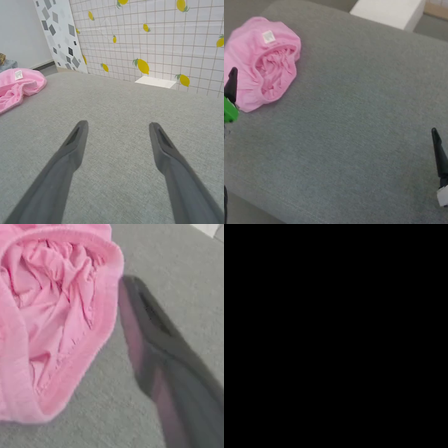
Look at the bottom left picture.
- What's the depth of the spot at pixel (30, 390) in this frame?
- 0.205 m
- Estimate how far from the lens the spot at pixel (41, 274) is.
- 0.282 m
- Looking at this photo, what's the depth of the spot at pixel (115, 403)?
- 0.276 m
- Could you estimate how far the spot at pixel (196, 320) is from the camera?
- 0.353 m
- Work out how far the spot at pixel (40, 356) is from the camera's viewpoint.
- 0.253 m
